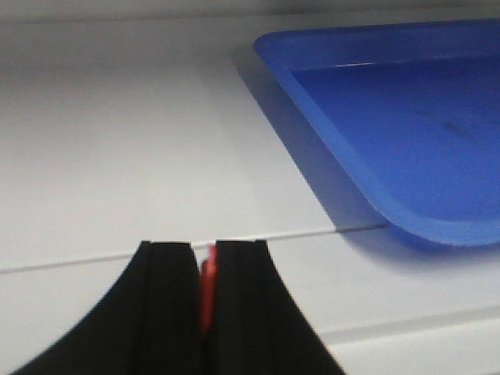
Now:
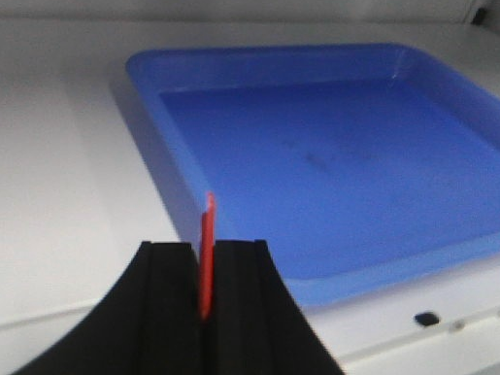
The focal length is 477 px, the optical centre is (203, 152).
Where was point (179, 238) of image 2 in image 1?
[317, 192]
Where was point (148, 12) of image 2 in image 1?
[269, 7]
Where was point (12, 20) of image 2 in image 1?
[148, 21]
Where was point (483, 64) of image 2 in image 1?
out of view
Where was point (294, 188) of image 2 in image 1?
[434, 153]
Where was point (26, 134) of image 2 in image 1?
[169, 107]
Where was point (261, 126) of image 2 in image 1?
[393, 99]
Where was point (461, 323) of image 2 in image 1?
out of view
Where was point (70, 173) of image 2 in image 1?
[210, 137]
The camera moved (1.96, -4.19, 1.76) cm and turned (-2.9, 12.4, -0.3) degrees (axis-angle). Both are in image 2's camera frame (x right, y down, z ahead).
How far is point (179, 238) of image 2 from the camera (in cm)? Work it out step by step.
Same point in image 1: (317, 192)
Lens distortion: small
With the camera's turn undone = (317, 192) rotated by (2.9, -12.4, 0.3) degrees = (211, 167)
Disparity in y = 167 - 238 = -71 px
Pixels from centre = 167 - 152 = 15 px
Depth = (focal length * move down - pixels from centre * move ahead) / disparity = (477 * (-4.19) - 15 * 1.76) / (-71) = (-1998.63 - 26.4) / (-71) = -2025.03 / (-71) = 28.5 cm
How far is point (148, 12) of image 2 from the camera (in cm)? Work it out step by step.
Same point in image 1: (269, 7)
Lens distortion: small
With the camera's turn undone = (269, 7) rotated by (2.9, -12.4, 0.3) degrees = (166, -19)
Disparity in y = -19 - 12 = -31 px
Pixels from centre = -19 - 152 = -171 px
Depth = (focal length * move down - pixels from centre * move ahead) / disparity = (477 * (-4.19) - (-171) * 1.76) / (-31) = (-1998.63 - (-300.96)) / (-31) = -1697.67 / (-31) = 54.8 cm
